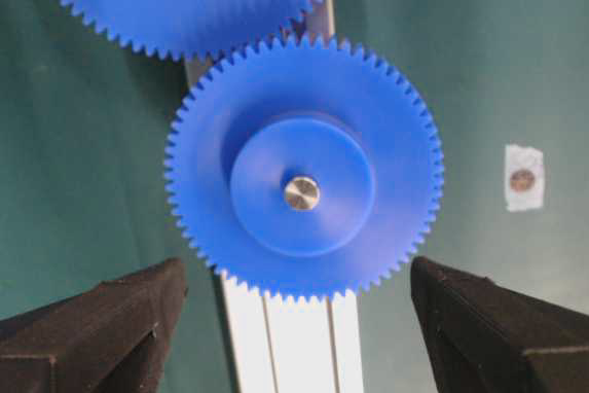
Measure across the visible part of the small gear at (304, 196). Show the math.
Physical span ≈ 7.6 cm
Endpoints: (304, 36), (304, 296)
Span in pixels = 296 - 36 = 260 px
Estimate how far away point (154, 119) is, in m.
0.305
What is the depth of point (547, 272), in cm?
33.3
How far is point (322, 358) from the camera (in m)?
0.349
